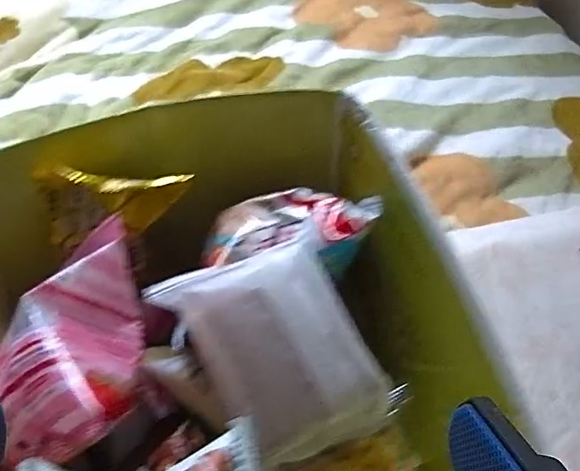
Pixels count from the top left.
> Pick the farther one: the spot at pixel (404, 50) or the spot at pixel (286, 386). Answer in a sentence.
The spot at pixel (404, 50) is farther.
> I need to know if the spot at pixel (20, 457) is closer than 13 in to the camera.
Yes.
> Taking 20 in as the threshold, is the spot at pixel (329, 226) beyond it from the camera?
No.
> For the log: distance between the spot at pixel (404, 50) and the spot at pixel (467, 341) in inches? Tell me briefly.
Just about 32.6 in.
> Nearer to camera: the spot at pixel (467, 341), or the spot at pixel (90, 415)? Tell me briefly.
Closer: the spot at pixel (90, 415)
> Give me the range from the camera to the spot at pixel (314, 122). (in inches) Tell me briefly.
Around 13.6 in.
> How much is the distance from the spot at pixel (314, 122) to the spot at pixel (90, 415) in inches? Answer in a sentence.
That's roughly 9.2 in.
